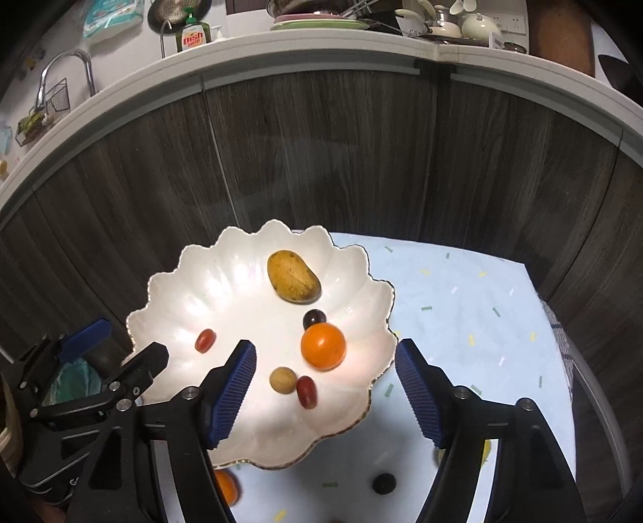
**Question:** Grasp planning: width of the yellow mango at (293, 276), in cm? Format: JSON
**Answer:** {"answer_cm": 4.9}

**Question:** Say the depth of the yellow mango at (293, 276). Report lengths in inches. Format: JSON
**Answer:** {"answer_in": 11.1}

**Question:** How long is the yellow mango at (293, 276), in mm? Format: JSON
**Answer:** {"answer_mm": 75}

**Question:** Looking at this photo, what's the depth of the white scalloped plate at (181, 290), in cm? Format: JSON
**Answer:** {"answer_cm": 27.9}

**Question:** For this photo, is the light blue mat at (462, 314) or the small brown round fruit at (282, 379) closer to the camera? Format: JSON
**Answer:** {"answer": "small brown round fruit"}

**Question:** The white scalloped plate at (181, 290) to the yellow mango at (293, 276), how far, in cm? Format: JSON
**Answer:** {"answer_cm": 14.9}

